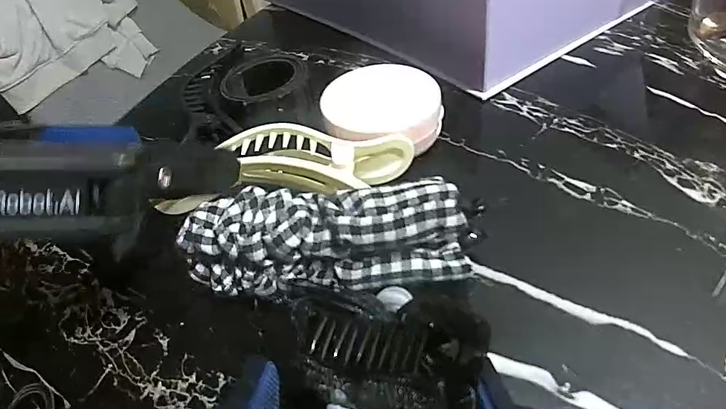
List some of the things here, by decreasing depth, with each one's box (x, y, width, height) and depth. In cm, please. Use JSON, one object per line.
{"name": "white round object", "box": [320, 63, 123, 91], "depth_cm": 18.2}
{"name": "black white checkered scrunchie", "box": [178, 178, 294, 118], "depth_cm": 13.6}
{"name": "white round object", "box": [376, 286, 37, 25], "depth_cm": 13.1}

